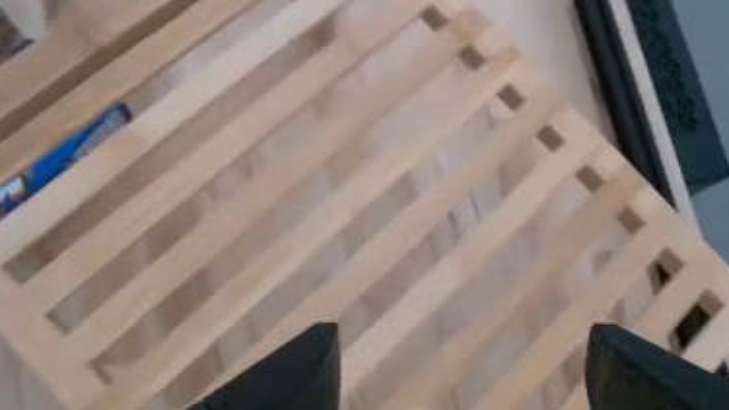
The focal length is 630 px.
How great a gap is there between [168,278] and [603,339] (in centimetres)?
20.4

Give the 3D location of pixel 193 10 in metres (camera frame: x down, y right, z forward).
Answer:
(-0.088, -0.077, 0.297)

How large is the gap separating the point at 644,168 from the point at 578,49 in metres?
0.111

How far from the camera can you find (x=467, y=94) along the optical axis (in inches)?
11.75

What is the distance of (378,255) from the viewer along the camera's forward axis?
0.894ft

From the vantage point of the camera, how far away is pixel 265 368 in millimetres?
85

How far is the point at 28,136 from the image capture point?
273mm

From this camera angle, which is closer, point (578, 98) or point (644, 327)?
point (644, 327)

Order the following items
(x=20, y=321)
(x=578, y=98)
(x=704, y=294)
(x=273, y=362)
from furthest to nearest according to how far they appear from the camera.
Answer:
(x=578, y=98) > (x=704, y=294) > (x=20, y=321) > (x=273, y=362)

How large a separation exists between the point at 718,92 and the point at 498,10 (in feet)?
4.013

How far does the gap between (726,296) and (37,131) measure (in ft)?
1.041

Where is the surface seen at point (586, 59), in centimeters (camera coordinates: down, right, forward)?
(-11.6, 17.8, 50.1)

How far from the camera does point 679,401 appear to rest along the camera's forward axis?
0.073 metres

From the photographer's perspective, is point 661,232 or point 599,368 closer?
point 599,368

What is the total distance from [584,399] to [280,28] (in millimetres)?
214

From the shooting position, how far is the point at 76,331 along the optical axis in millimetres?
253

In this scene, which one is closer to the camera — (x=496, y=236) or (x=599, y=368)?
(x=599, y=368)

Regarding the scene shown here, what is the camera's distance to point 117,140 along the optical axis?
0.276m

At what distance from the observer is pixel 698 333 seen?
283mm

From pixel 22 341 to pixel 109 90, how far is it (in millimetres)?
110

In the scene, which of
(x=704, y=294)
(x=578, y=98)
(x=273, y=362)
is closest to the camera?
(x=273, y=362)

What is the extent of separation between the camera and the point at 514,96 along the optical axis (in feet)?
0.998

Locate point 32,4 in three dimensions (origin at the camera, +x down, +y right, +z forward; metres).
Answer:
(-0.141, -0.235, 0.470)
